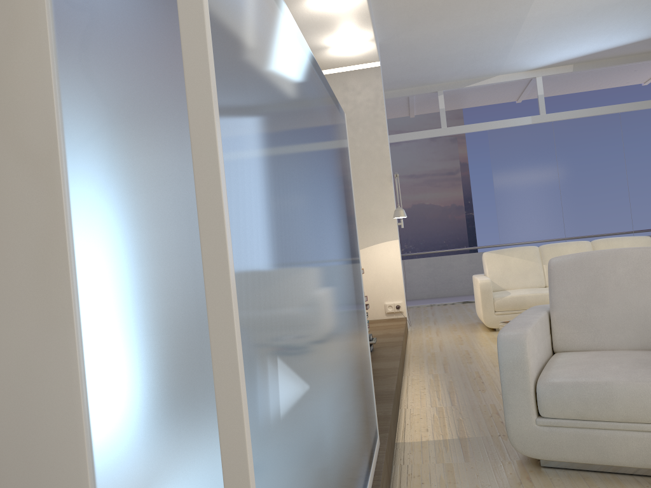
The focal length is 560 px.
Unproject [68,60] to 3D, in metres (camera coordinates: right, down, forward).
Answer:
(-0.35, -0.25, 0.77)

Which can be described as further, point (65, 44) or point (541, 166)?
point (541, 166)

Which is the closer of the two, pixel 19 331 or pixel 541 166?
pixel 19 331

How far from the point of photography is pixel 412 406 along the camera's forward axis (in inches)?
136

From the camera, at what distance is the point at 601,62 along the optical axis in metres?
8.77

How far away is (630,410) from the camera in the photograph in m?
2.15

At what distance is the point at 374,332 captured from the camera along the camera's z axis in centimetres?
571

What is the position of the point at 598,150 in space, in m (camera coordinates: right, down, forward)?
(4.26, -1.45, 8.80)

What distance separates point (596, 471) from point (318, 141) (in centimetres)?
177

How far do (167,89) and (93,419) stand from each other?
17.8 inches

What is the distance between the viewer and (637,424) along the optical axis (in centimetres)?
215

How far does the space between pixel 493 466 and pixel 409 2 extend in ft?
16.6

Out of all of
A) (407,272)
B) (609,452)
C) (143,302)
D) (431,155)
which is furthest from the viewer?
(431,155)

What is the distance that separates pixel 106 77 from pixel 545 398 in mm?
2133

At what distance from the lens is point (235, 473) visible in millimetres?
722

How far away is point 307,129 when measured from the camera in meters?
1.42

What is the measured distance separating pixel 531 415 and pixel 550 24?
618 centimetres

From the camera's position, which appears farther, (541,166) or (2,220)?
(541,166)

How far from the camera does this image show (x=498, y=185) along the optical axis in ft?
29.6

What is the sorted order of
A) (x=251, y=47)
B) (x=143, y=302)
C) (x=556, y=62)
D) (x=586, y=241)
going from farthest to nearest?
1. (x=556, y=62)
2. (x=586, y=241)
3. (x=251, y=47)
4. (x=143, y=302)

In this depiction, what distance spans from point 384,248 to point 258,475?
603 centimetres

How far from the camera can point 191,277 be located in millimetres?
740

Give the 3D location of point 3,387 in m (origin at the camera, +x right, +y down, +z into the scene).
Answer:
(-0.44, 0.20, 0.78)
